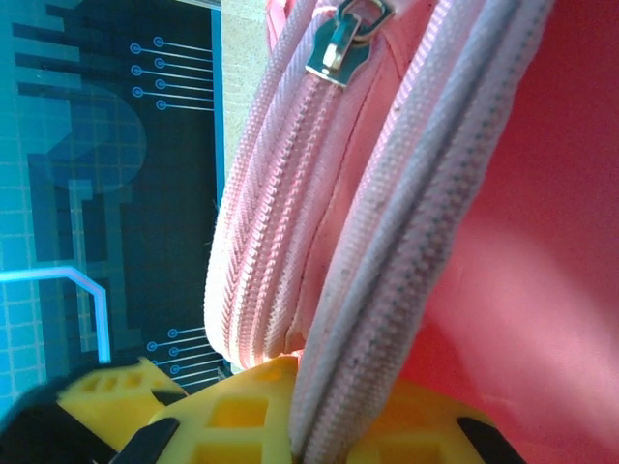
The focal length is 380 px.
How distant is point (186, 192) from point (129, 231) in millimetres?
124

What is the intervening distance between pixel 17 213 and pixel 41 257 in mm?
78

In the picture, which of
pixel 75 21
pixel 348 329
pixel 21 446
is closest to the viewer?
pixel 348 329

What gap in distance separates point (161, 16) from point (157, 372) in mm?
695

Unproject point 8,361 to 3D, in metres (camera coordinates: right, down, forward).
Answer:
(-0.488, 0.202, 0.604)

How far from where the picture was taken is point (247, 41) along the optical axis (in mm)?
557

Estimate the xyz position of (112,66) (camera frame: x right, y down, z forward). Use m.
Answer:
(-0.339, -0.290, 0.640)

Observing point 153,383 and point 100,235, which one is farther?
point 100,235

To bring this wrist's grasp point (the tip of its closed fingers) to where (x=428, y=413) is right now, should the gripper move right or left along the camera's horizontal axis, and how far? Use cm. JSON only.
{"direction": "right", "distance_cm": 1.9}

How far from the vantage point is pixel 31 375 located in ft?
2.038

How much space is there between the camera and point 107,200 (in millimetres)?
656

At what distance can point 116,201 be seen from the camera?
66.3 centimetres

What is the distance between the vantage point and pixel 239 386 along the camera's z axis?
75mm

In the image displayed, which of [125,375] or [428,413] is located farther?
[125,375]

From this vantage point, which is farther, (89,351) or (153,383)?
(89,351)

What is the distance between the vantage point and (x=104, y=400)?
0.174 metres

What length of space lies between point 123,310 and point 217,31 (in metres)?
0.540

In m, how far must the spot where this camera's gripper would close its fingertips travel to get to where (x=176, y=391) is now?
0.108

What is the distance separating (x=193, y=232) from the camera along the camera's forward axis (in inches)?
28.98

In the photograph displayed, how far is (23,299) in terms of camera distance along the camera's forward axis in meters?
0.607

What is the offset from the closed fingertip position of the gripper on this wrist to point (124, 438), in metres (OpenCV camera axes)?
(-0.091, 0.063, 0.087)

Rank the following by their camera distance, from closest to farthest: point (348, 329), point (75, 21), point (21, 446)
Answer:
point (348, 329), point (21, 446), point (75, 21)

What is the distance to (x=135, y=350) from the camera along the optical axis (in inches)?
27.52

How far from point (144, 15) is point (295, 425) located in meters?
0.783

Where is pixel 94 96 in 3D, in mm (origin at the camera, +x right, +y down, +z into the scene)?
(-365, -235, 631)

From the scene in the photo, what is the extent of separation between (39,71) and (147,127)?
173 millimetres

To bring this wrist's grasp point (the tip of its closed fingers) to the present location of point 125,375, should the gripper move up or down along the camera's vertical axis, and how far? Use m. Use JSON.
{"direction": "down", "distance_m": 0.035}
